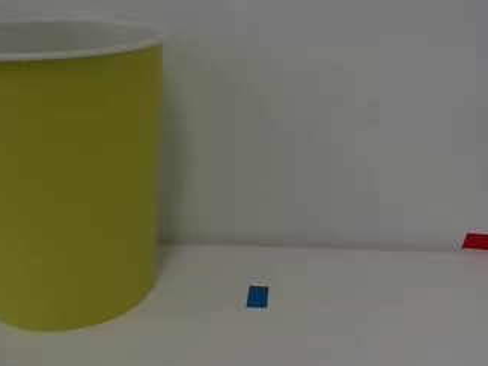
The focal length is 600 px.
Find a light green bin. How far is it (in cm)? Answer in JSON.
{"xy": [48, 178], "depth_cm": 42.8}
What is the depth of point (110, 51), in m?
0.388
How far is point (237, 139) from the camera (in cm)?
58.3
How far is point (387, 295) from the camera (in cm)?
53.4
